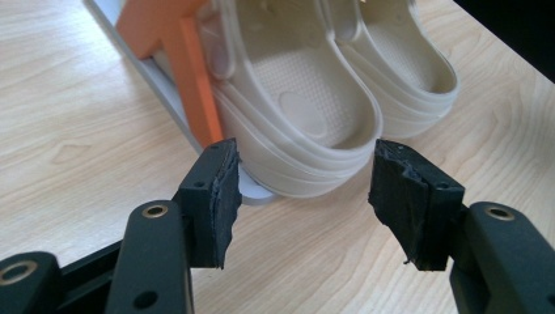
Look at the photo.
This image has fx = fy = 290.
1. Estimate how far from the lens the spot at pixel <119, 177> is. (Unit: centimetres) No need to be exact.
Measured from the camera, the spot at pixel <119, 177> is 17 cm away.
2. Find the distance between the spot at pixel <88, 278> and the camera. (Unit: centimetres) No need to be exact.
Seen from the camera, the spot at pixel <88, 278> lies at a depth of 6 cm.
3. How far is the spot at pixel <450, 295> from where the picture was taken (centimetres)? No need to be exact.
Seen from the camera, the spot at pixel <450, 295> lies at a depth of 20 cm.
